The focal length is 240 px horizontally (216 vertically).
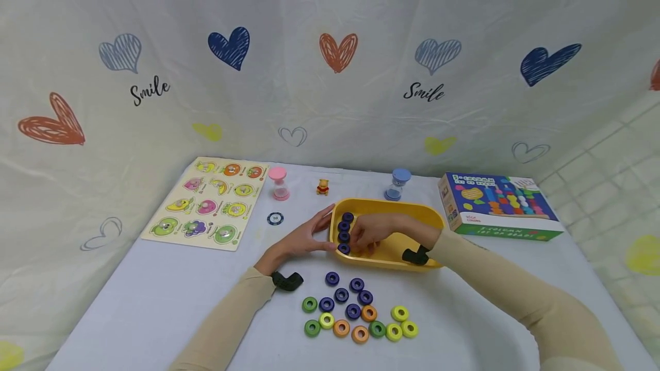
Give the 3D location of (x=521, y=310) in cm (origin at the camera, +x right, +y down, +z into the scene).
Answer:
(25.5, 17.9, 31.1)

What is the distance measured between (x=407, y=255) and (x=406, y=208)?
154 millimetres

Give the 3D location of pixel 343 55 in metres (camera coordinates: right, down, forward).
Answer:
(0.041, -0.285, 0.481)

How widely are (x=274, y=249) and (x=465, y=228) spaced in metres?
0.42

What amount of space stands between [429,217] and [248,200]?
1.456 ft

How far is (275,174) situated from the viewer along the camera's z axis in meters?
0.57

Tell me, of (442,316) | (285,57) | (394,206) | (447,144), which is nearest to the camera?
(442,316)

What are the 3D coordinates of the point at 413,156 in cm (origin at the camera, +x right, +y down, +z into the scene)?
(25.9, -9.3, 69.1)

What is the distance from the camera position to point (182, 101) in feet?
1.88

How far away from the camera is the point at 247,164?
28.19 inches

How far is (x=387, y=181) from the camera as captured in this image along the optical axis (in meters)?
0.68

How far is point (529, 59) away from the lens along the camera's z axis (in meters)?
0.46

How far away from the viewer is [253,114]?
615 millimetres

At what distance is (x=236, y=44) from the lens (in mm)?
483

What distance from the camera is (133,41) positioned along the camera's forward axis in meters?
0.44

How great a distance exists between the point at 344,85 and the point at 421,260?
0.43 meters

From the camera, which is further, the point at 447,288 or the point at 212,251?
the point at 212,251

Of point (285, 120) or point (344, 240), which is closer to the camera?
point (344, 240)

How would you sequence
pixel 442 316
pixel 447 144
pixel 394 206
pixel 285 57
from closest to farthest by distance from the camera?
pixel 442 316 < pixel 285 57 < pixel 394 206 < pixel 447 144

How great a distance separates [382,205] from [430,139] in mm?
240

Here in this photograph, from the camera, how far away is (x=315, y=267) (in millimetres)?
513

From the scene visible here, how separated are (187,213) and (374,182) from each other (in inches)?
19.27

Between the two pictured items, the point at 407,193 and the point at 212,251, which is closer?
the point at 212,251
